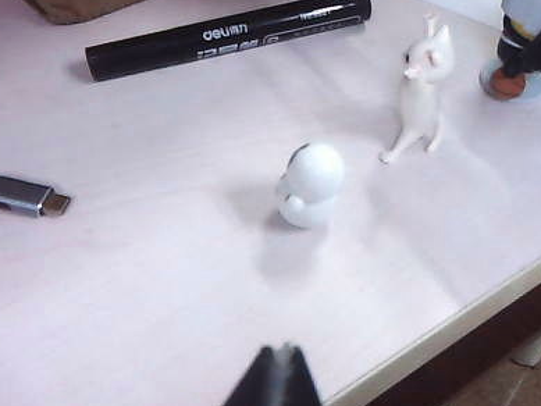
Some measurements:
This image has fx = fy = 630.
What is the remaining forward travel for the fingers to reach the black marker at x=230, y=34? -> 0.214 m
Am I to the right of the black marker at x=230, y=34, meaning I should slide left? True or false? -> true
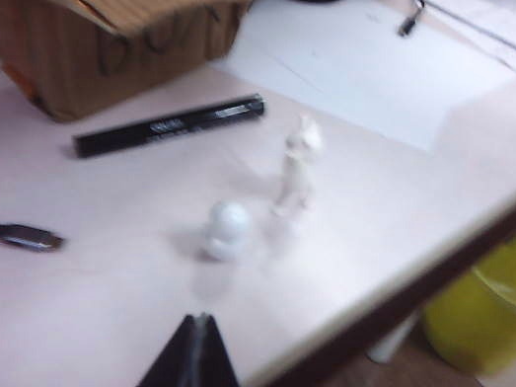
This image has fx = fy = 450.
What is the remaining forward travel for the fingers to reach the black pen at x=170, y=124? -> 0.217 m
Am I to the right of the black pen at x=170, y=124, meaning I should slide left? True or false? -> true
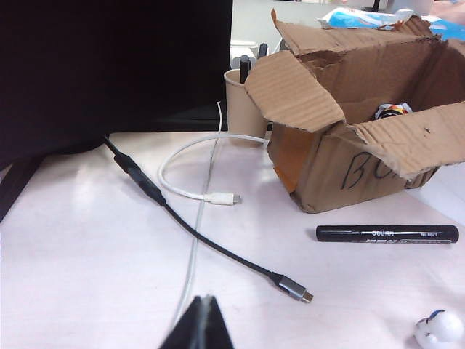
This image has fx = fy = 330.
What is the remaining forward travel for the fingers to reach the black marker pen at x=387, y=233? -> 0.189 m
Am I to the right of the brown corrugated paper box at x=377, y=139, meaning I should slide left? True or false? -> false
